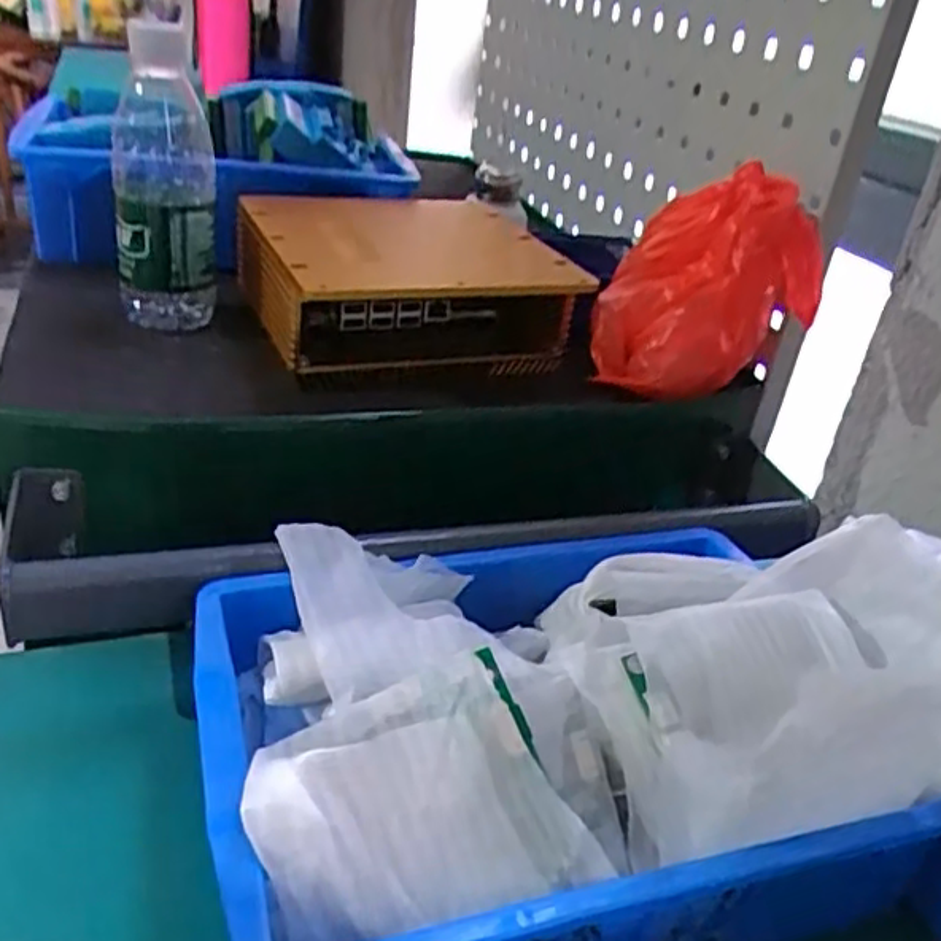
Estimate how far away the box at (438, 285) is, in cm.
59.5
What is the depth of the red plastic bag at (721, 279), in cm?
54.8
